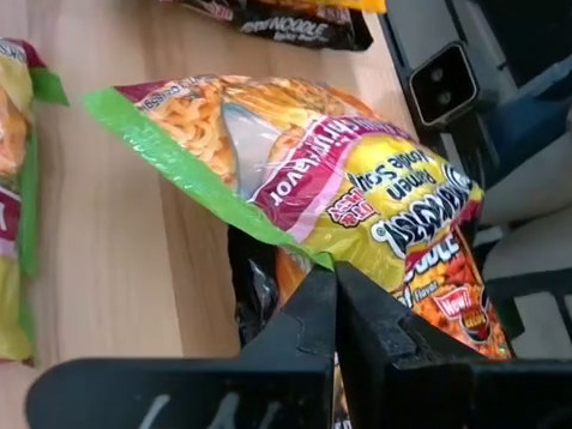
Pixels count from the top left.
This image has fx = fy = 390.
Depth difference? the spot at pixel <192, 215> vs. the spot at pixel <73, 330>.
36 mm
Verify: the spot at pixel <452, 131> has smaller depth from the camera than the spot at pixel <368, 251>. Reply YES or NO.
NO
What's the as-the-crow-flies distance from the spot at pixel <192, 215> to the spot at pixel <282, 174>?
68 mm
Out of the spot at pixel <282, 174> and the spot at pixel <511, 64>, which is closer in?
the spot at pixel <282, 174>
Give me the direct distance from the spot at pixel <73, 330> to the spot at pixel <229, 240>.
67 mm
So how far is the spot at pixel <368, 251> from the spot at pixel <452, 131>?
177 mm
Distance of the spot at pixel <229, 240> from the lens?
169 mm
